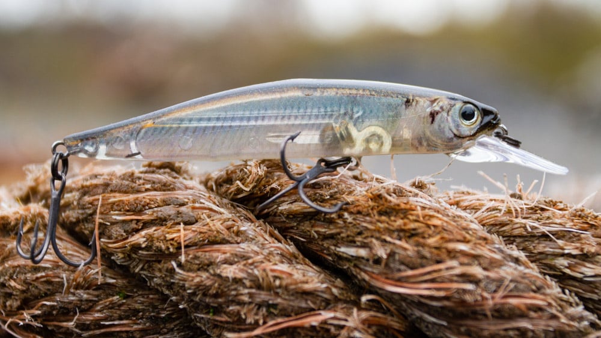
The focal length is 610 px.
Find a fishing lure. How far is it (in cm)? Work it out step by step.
Pixel: (303, 125)
Edges: (54, 155), (564, 167)
Apparent size = √((564 − 54)² + (167 − 155)²) = 510 px
Physical size ≈ 9.9 cm
Depth = focal length × physical size ÷ apparent size = 610 × 9.9 ÷ 510 = 11.8 cm
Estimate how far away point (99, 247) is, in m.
0.118
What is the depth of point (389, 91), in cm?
11.7
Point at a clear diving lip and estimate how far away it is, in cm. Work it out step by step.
Pixel: (504, 154)
Edges: (449, 154), (567, 169)
Apparent size = √((567 − 449)² + (169 − 154)²) = 119 px
Physical size ≈ 2.3 cm
Depth = focal length × physical size ÷ apparent size = 610 × 2.3 ÷ 119 = 11.8 cm
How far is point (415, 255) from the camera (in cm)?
10.2
